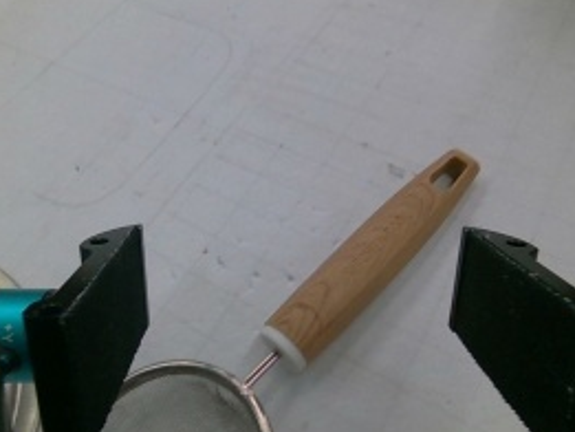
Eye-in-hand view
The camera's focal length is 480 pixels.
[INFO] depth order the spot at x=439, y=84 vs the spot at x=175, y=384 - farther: spot at x=439, y=84
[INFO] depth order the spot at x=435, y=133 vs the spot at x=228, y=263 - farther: spot at x=435, y=133
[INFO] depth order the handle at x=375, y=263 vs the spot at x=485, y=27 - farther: spot at x=485, y=27
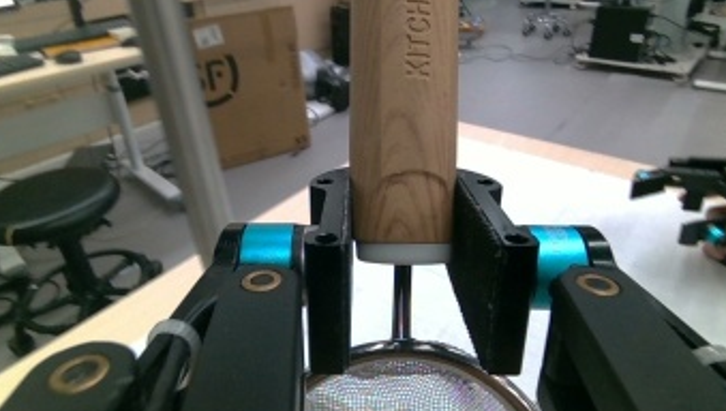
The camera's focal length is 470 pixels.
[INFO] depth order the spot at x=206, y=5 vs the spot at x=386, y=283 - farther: spot at x=206, y=5
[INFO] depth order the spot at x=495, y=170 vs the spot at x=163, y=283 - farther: spot at x=495, y=170
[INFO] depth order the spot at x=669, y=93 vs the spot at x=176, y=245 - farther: spot at x=669, y=93
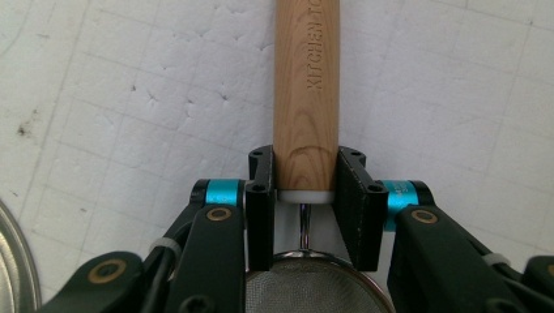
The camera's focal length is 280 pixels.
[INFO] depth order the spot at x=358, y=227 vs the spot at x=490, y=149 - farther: spot at x=490, y=149
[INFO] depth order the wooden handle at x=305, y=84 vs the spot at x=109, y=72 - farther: spot at x=109, y=72
